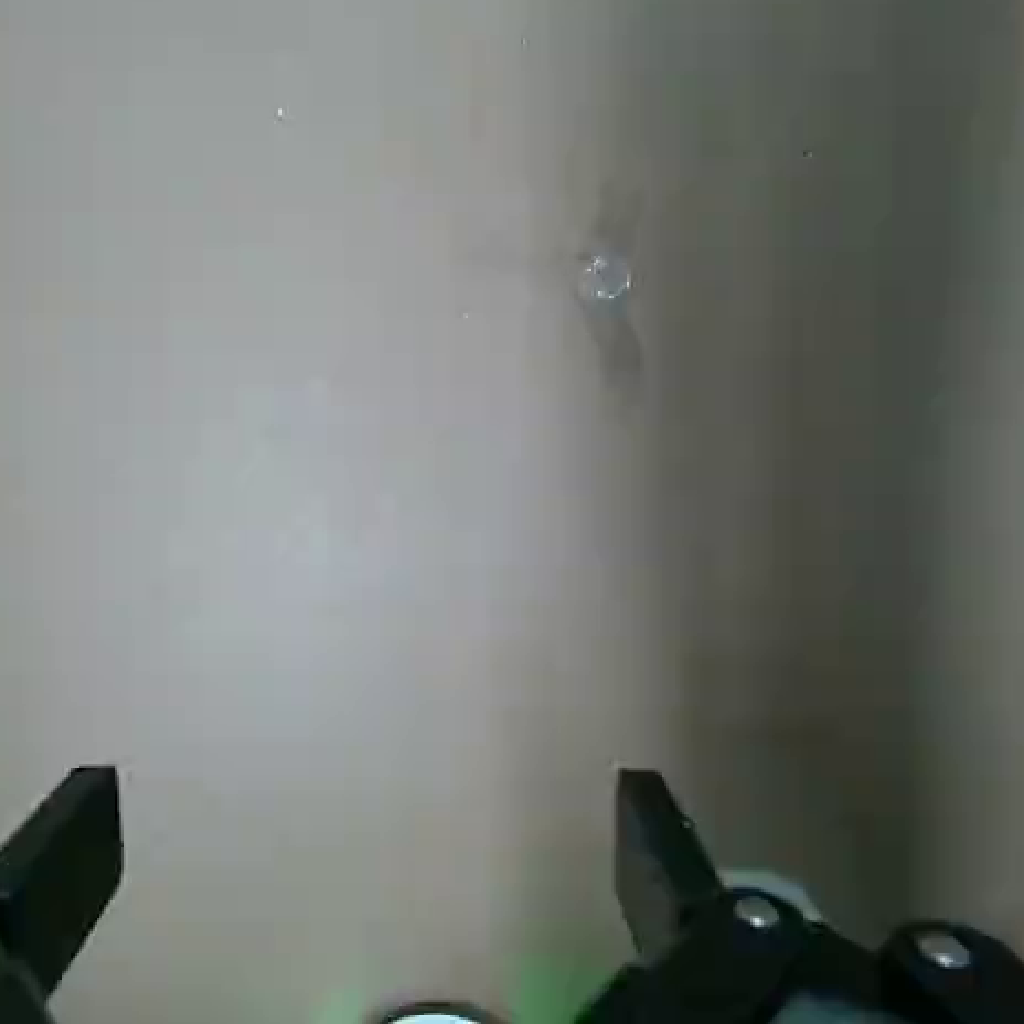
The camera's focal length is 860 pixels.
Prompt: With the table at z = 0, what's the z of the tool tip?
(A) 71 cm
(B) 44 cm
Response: B

